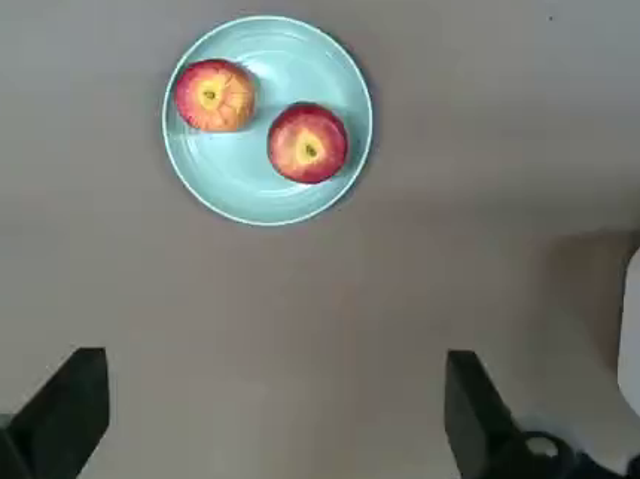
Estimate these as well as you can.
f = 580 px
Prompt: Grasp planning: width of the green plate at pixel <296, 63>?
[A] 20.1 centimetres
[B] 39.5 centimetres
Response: A

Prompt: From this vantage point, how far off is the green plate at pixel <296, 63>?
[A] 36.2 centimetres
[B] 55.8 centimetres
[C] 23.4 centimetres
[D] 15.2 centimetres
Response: B

